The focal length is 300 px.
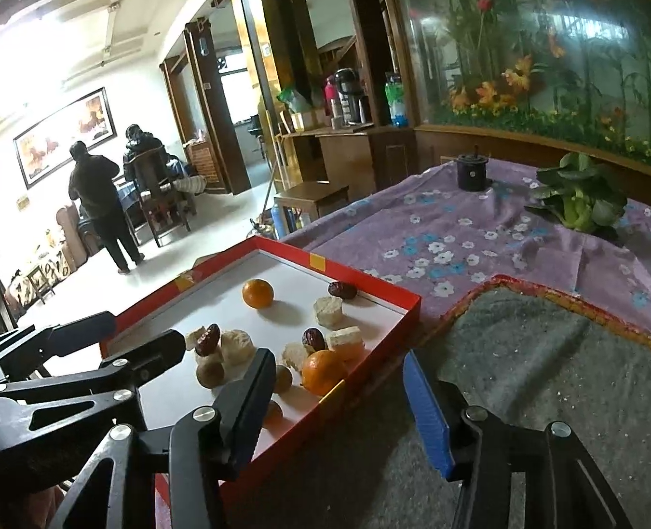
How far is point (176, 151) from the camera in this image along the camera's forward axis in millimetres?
4115

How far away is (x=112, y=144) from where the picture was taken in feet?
11.287

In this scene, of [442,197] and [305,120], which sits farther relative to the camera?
[305,120]

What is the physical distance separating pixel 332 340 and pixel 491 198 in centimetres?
40.4

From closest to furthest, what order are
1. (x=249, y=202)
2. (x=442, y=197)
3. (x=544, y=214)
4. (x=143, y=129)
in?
(x=544, y=214) < (x=442, y=197) < (x=249, y=202) < (x=143, y=129)

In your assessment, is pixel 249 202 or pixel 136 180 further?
pixel 249 202

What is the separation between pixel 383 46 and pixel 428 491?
1.839m

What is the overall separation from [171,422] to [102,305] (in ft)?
8.357

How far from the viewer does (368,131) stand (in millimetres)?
1465

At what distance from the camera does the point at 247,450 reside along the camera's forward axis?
0.233 ft

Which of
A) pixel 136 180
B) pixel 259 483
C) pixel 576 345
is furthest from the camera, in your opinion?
pixel 136 180

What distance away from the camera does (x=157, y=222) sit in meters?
2.972

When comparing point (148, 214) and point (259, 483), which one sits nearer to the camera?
point (259, 483)

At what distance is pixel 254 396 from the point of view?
0.284ft

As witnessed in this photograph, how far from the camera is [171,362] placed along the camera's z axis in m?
0.128

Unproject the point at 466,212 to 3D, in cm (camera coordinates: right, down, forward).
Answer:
(22.3, -8.4, 43.1)

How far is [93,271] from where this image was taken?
2730 mm

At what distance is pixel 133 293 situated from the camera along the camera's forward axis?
6.685ft

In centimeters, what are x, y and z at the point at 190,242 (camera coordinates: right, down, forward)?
(-127.1, -21.6, 260.3)

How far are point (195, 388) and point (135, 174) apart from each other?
9.942 ft

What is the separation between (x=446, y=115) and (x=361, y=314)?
1.363 meters

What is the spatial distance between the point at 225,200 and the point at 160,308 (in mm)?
3471

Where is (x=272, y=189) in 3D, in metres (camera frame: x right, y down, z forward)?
(-0.446, -0.626, 2.409)
